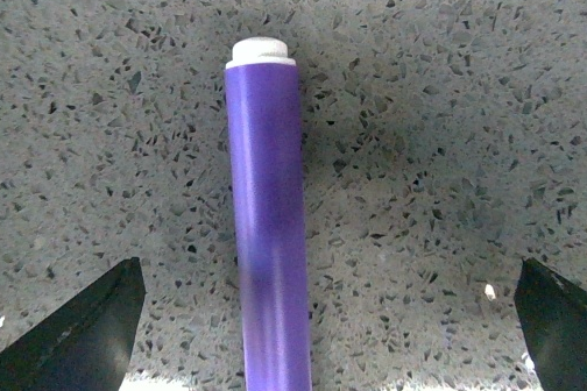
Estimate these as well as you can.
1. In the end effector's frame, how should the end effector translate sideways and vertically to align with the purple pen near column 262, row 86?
0.5 in to the left, then 1.5 in up.
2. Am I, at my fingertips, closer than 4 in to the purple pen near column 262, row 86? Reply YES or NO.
YES.
